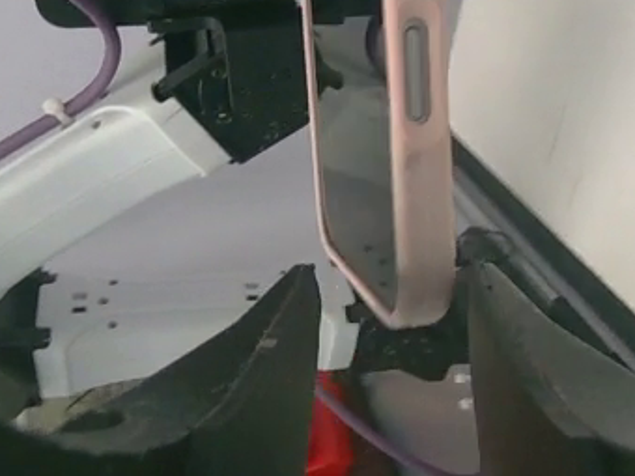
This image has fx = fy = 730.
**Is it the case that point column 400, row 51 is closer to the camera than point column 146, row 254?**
Yes.

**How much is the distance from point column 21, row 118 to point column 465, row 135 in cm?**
~40.7 cm.

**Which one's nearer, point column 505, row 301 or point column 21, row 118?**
Point column 505, row 301.

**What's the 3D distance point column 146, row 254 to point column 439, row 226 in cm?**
~70.7 cm.

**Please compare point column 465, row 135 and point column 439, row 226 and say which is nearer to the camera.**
Point column 439, row 226.

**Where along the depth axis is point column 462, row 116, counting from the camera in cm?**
~66.5 cm.

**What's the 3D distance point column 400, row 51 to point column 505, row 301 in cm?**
~4.8 cm.

